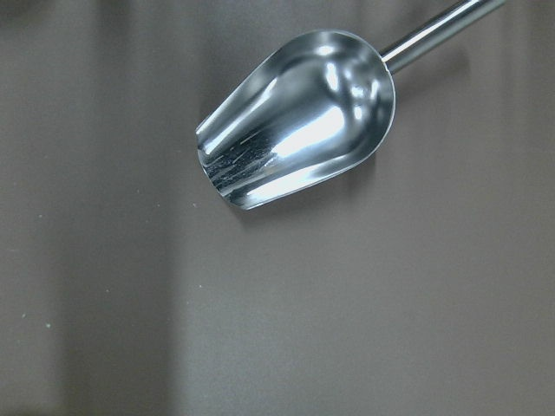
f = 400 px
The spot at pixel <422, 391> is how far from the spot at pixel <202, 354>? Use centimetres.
roughly 18.5 centimetres
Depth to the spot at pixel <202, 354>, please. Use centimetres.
roughly 31.9 centimetres
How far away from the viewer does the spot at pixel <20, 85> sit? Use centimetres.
roughly 30.2 centimetres
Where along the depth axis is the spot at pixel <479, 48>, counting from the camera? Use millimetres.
roughly 328 millimetres
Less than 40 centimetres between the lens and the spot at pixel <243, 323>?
yep
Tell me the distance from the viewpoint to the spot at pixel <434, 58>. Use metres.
roughly 0.325 metres
